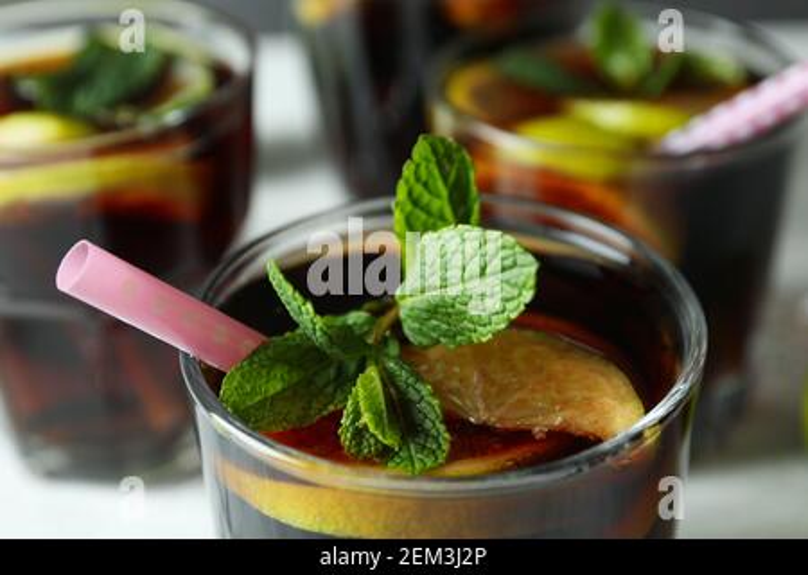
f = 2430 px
From the look of it, the lemon slice at x=379, y=509 is 0.38 m from the camera.
The range from the camera to the glass rim at x=460, y=484 is 0.38 m.
The Euclidean distance from the lemon slice at x=379, y=509 to the surface at x=699, y=469 measures 0.16 m.
The estimated distance from the glass rim at x=460, y=484 to the citrus slice in drink at x=532, y=385 is 0.04 m.
distance from the pink straw at x=155, y=306 to the mint sprig at x=368, y=342 is roughly 0.04 m
Depth-wise, the surface at x=699, y=469 exceeds the citrus slice in drink at x=532, y=385 by 0.12 m.
